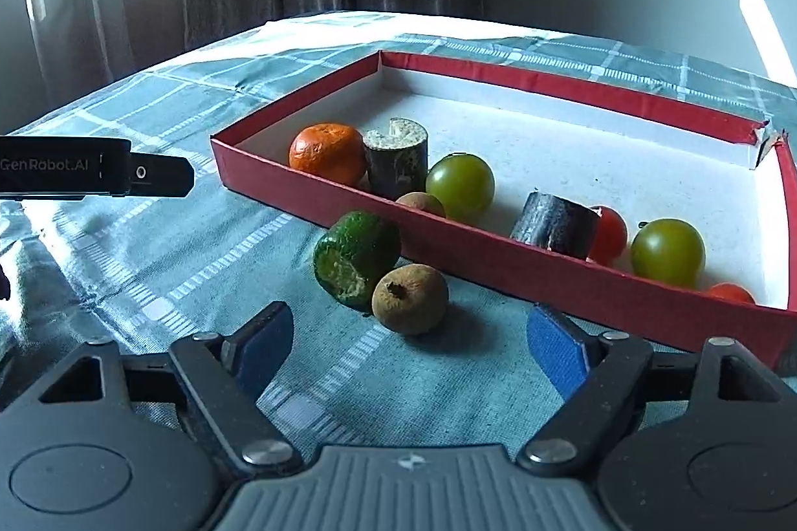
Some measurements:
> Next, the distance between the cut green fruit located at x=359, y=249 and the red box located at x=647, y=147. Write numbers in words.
Nine inches
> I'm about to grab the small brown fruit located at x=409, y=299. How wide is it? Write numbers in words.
One inch
